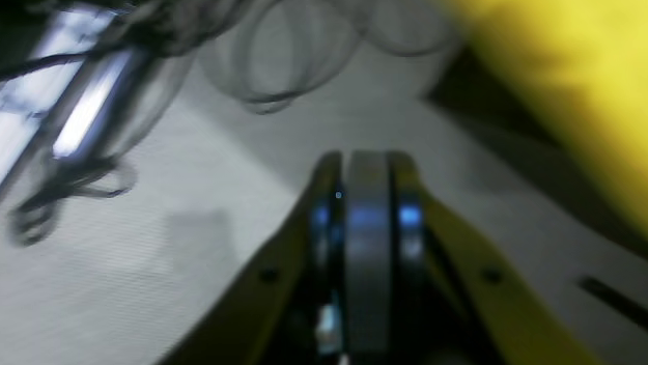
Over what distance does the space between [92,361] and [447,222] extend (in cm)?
93.7

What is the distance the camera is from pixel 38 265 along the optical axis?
0.853m

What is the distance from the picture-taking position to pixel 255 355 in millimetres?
68

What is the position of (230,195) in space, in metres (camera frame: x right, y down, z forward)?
(-0.141, 0.022, 0.894)

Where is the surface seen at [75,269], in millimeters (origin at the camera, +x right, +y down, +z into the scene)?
(-364, 130, 868)

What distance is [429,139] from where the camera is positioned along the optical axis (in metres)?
0.930

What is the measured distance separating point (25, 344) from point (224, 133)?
0.434 metres

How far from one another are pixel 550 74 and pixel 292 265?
0.113 metres

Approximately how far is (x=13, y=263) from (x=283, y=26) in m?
0.513

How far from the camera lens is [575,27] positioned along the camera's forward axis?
0.506ft

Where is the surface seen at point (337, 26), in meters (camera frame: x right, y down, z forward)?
(0.023, -0.231, 0.865)

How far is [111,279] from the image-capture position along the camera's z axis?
0.885 m

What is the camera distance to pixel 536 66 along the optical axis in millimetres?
164

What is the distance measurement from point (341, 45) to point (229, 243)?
13.88 inches

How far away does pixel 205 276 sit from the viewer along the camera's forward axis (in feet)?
3.012

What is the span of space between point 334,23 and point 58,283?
560mm

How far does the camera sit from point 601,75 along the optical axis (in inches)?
6.17

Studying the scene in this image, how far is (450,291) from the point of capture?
8.3 centimetres
